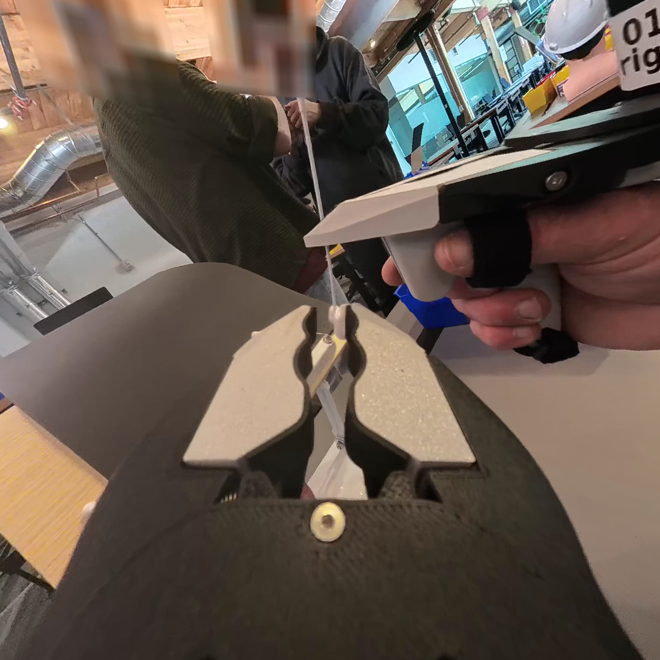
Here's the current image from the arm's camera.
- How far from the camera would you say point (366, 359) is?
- 0.093 meters
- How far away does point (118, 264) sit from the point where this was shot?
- 3.773 meters
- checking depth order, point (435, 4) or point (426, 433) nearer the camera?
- point (426, 433)
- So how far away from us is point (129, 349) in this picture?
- 0.323 meters
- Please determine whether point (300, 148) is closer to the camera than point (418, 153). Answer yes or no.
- yes
